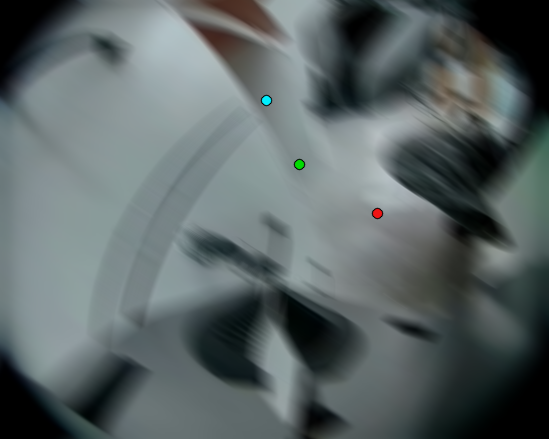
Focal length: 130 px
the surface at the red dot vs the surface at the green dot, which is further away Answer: The surface at the green dot is further away.
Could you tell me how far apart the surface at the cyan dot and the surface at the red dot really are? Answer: My estimate is 69.2 cm.
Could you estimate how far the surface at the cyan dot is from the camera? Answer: The depth is 47.5 cm.
